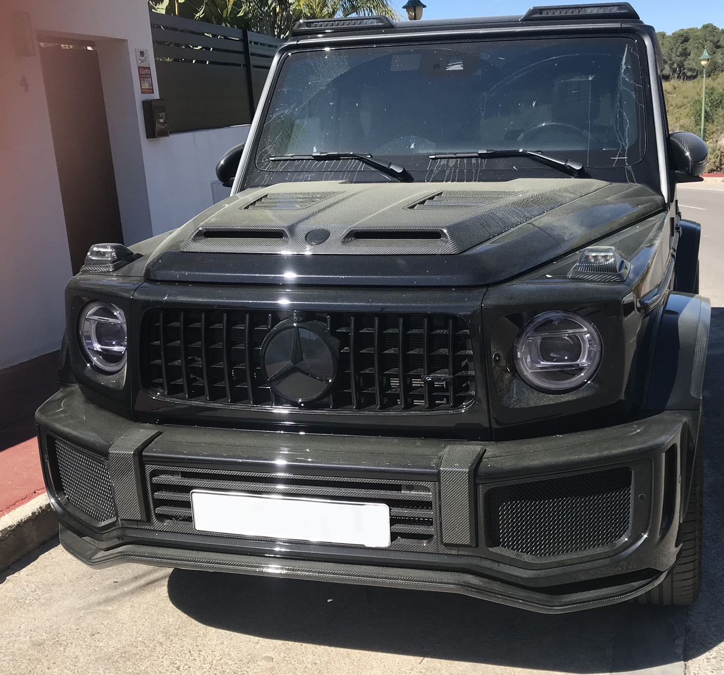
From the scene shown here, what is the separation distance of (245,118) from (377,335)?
10529mm

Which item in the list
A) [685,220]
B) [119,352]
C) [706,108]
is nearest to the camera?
[119,352]

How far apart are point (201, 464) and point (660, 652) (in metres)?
1.53

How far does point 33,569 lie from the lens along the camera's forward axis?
133 inches

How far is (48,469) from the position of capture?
2.70 meters

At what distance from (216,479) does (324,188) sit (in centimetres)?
131

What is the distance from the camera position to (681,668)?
2.47 meters

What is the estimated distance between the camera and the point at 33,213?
19.9 ft

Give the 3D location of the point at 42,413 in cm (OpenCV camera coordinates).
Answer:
(-105, 25, 273)

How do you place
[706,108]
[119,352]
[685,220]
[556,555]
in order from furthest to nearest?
[706,108] > [685,220] > [119,352] > [556,555]

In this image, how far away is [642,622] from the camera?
107 inches

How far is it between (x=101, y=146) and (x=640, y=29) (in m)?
5.49

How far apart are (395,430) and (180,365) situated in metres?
0.69

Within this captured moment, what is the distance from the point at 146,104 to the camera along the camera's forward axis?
7.71m

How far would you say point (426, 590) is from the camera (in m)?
2.25

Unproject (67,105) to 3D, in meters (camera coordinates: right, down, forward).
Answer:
(-2.52, -1.99, 7.09)

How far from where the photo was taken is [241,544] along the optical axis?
2365 mm

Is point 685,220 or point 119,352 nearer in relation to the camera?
point 119,352

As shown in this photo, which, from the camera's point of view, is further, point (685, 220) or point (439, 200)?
point (685, 220)

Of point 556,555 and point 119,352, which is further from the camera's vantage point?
point 119,352

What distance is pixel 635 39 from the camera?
346 centimetres

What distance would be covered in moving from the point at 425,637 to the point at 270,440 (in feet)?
2.99

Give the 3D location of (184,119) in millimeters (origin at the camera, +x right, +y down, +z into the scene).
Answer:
(-2016, -2487, 9424)
